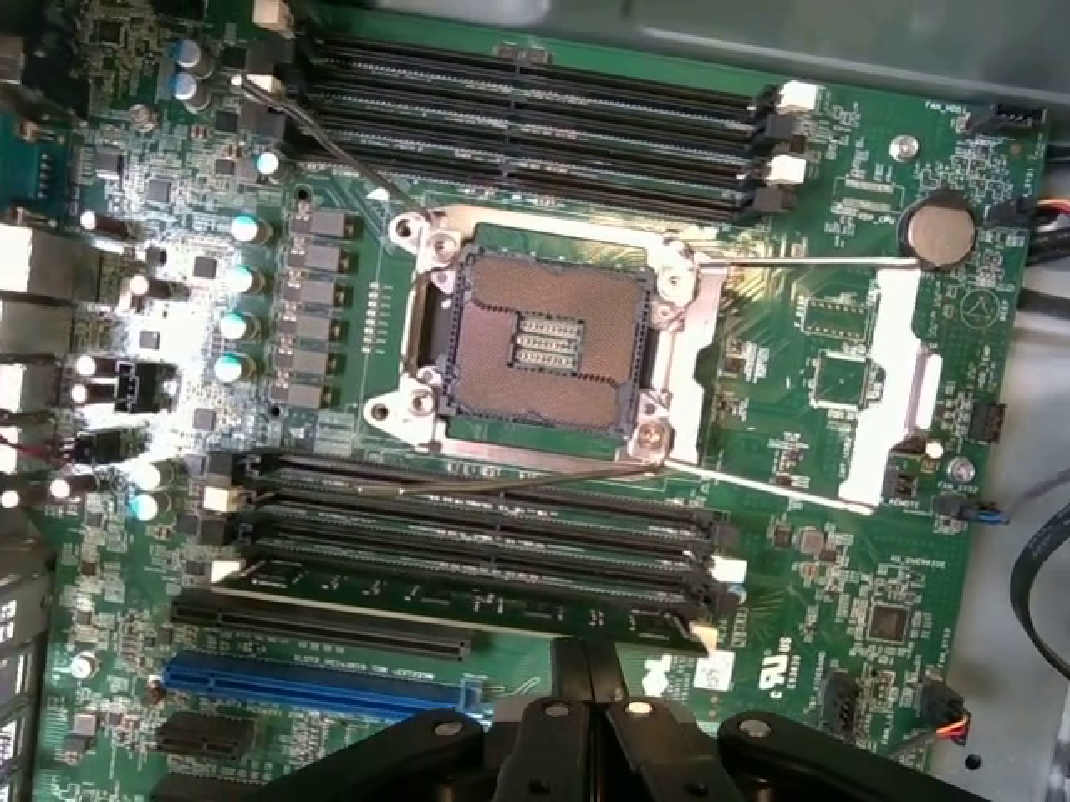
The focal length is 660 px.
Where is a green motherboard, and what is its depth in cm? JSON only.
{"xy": [820, 383], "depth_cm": 20.5}
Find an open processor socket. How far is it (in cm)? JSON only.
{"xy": [535, 335], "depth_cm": 20.2}
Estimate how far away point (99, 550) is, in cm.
20.6
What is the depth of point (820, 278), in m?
0.202
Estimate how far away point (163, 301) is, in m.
0.201
